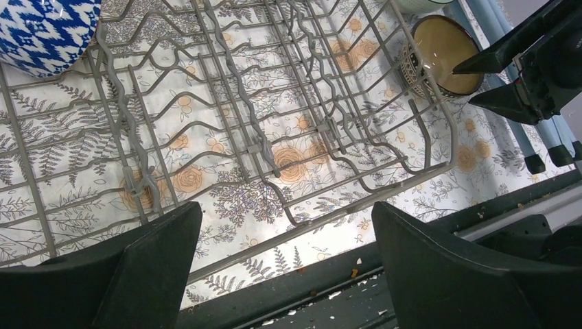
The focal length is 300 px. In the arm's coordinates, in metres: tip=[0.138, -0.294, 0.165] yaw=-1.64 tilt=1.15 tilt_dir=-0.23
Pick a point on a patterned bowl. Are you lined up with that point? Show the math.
Patterned bowl: at (47, 27)
Going straight down, the gripper lands at: (237, 223)
Offset right in the picture ≈ -0.155 m
Offset up in the picture ≈ 0.134 m
Picture right, in the arm's axes = (cos(yaw), sin(yaw)) = (cos(-1.64), sin(-1.64)) = (-0.069, -0.998)
Picture up, in the arm's axes = (-sin(yaw), cos(yaw)) = (0.998, -0.069)
Move = offset right × picture right + offset up × picture up = -0.155 × (-0.069, -0.998) + 0.134 × (0.998, -0.069) = (0.144, 0.145) m
New position = tip + move = (0.138, -0.294) + (0.144, 0.145) = (0.282, -0.149) m
Distance to move = √(0.144² + 0.145²) = 0.204 m
Lined up (within 0.02 m)? 0.204 ≥ 0.02, so no
